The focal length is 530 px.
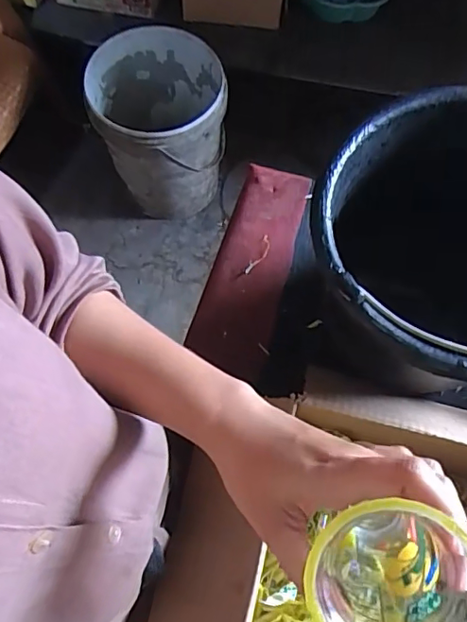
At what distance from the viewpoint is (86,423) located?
0.28 meters

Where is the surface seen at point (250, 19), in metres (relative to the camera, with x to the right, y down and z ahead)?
(0.040, -0.700, 1.285)

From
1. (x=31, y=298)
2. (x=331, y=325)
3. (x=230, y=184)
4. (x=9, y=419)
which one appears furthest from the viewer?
(x=230, y=184)

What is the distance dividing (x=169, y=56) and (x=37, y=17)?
0.35m

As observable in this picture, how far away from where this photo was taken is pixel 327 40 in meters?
1.29

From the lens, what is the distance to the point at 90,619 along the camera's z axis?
31.7 centimetres

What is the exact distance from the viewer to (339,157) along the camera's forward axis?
0.45m

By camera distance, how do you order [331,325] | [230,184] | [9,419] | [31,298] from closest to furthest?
1. [9,419]
2. [31,298]
3. [331,325]
4. [230,184]

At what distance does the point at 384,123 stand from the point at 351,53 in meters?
0.96

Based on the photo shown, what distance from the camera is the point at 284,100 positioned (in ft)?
4.48

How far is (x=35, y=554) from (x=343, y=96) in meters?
1.32

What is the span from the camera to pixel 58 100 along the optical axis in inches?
58.38

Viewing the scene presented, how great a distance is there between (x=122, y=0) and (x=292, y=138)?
51.4 cm

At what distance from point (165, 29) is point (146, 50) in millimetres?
74

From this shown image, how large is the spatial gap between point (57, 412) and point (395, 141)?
0.40 meters

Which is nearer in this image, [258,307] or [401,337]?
[401,337]

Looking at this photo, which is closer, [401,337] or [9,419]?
[9,419]

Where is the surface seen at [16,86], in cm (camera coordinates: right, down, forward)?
(-50.1, -51.9, 125.3)

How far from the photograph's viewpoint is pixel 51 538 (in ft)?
0.84

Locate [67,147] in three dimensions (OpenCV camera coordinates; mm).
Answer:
(-482, -474, 1568)

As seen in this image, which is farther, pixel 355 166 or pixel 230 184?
pixel 230 184

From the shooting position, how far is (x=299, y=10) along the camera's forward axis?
127.3 cm

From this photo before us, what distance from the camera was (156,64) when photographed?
1283 millimetres
